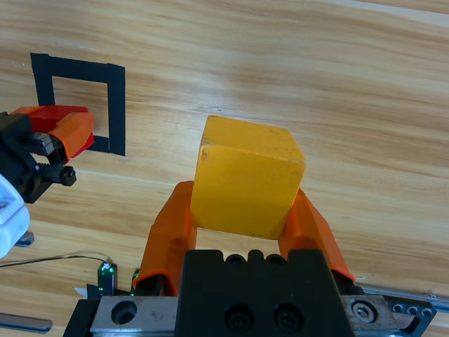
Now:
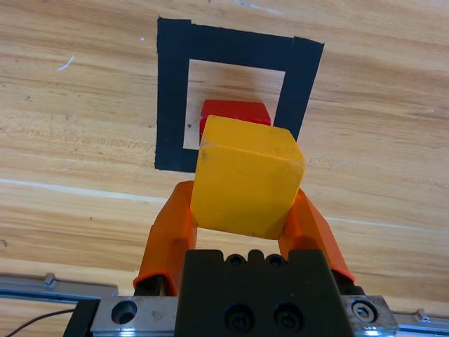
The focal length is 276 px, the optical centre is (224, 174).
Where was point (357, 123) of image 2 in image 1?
[159, 116]
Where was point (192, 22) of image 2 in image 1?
[49, 55]
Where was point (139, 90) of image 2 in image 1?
[26, 94]
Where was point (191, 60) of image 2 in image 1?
[52, 76]
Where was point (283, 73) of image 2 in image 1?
[106, 84]
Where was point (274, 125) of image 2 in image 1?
[109, 116]
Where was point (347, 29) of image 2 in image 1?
[136, 58]
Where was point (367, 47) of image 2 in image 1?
[150, 68]
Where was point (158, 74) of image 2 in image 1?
[36, 84]
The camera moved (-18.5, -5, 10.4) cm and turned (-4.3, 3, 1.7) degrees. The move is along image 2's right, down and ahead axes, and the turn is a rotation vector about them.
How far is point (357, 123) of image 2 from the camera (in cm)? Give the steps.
In image 1: (159, 116)
Lens distortion: small
With the camera's turn undone = (159, 116) rotated by (4.3, -3, -1.7) degrees = (140, 95)
Disparity in x = 140 − 357 = -217 px
Pixels from centre = 140 − 224 = -84 px
Depth = (focal length × move right − pixels from centre × move ahead) ÷ disparity = (276 × (-18.5) − (-84) × 10.4) ÷ (-217) = (-5106 − (-873.6)) ÷ (-217) = -4232.4 ÷ (-217) = 19.5 cm
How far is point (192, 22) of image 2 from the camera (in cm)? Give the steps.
In image 1: (49, 55)
Lens distortion: small
With the camera's turn undone = (49, 55) rotated by (4.3, -3, -1.7) degrees = (17, 31)
Disparity in x = 17 − 192 = -175 px
Pixels from centre = 17 − 224 = -207 px
Depth = (focal length × move right − pixels from centre × move ahead) ÷ disparity = (276 × (-18.5) − (-207) × 10.4) ÷ (-175) = (-5106 − (-2152.8)) ÷ (-175) = -2953.2 ÷ (-175) = 16.9 cm
